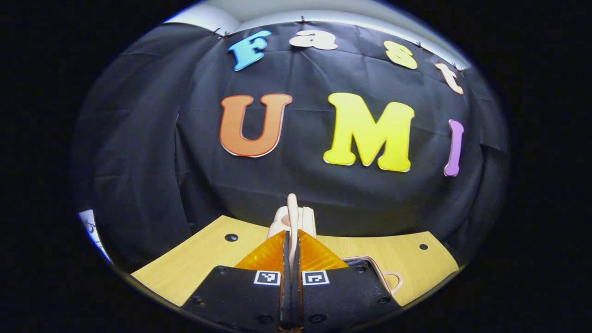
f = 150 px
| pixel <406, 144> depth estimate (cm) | 40 |
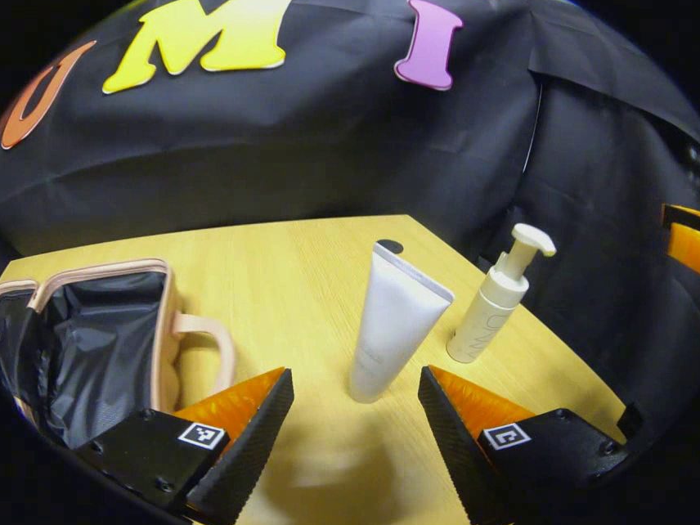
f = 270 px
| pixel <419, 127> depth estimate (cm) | 43 |
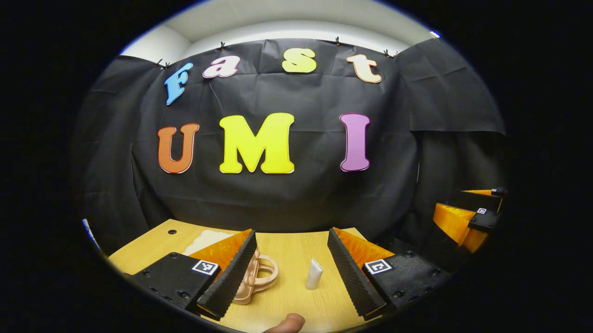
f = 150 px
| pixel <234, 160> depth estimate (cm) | 57 |
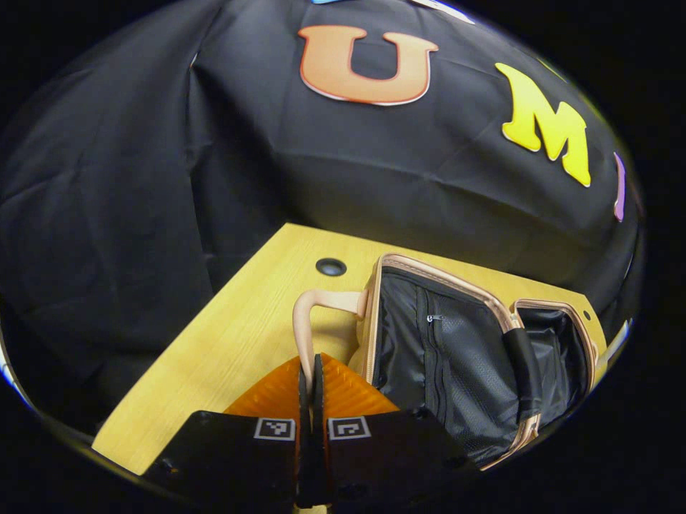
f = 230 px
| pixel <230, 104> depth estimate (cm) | 31 |
